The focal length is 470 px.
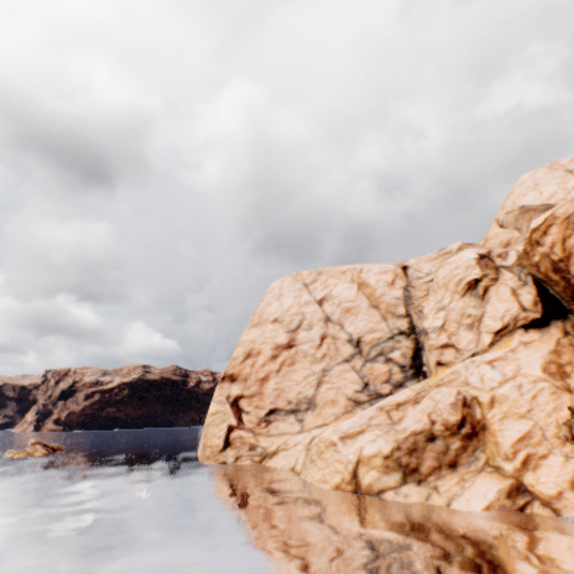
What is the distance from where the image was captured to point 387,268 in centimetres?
6937

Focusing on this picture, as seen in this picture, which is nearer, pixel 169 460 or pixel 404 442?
pixel 404 442

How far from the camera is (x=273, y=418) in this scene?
63.3m

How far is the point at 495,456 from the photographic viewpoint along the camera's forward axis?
3607 cm

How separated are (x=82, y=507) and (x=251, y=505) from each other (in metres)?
13.0

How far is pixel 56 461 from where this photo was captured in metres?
55.6

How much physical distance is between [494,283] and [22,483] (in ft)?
168

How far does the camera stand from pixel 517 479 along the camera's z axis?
111 ft

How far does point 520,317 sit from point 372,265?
2620 cm

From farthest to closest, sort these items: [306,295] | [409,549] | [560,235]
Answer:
1. [306,295]
2. [560,235]
3. [409,549]

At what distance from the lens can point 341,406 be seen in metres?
60.9

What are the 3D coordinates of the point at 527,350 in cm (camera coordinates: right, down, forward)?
(2062, 595, 4416)

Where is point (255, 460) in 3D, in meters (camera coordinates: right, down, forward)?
(-3.82, 20.65, 53.45)

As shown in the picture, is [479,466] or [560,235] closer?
[479,466]

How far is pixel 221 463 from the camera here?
52552 mm

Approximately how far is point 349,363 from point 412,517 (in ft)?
114

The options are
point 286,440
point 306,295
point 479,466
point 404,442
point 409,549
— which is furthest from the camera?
point 306,295

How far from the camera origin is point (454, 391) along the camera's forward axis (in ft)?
136

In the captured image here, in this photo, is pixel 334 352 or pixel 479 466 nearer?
pixel 479 466

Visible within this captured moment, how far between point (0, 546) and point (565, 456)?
37.1 metres

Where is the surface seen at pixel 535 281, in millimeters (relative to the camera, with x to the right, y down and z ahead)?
(23233, -34, 49129)

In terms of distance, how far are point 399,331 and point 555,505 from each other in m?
33.6

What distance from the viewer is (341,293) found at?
238 ft
